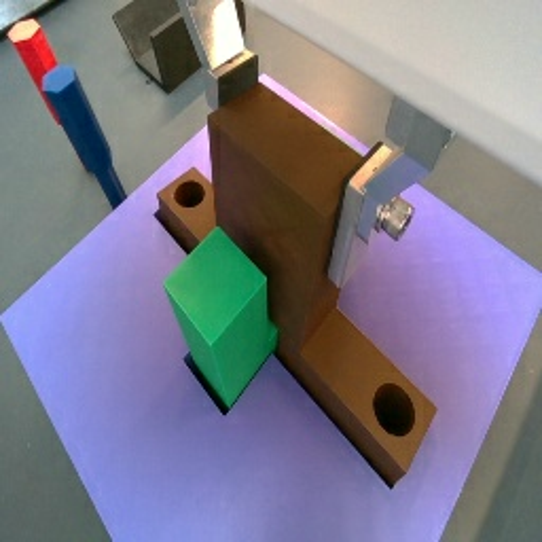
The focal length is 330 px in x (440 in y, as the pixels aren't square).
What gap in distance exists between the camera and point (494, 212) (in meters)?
0.274

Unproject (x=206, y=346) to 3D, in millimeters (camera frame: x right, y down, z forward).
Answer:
(-22, 21, 127)

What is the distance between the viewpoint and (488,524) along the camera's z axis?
18.8 cm

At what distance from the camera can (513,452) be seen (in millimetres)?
202

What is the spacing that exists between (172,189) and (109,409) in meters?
0.110

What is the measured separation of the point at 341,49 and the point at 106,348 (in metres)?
0.169

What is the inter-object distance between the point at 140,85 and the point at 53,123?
0.096m

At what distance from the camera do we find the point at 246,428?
6.47 inches

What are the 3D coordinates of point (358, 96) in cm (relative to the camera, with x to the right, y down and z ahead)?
(9.7, -13.7, 34.1)

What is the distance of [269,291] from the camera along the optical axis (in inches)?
6.54

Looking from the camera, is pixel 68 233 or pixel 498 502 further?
pixel 68 233

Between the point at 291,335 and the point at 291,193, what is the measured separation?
0.223 feet

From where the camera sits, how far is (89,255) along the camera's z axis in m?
0.211

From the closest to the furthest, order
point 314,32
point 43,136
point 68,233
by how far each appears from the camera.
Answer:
point 314,32 < point 68,233 < point 43,136

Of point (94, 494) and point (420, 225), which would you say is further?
point (420, 225)

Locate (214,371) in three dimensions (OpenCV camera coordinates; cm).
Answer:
(-2.1, 3.1, 14.1)

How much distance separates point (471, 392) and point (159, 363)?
16.3 centimetres

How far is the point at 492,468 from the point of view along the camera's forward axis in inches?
7.84

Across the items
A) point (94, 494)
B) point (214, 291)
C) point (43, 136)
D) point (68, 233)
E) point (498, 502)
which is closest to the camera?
point (214, 291)

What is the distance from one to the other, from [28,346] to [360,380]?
0.185m

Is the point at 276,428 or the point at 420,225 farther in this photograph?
the point at 420,225

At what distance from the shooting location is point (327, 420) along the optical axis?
165 millimetres

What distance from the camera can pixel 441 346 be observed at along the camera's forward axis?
0.580 ft
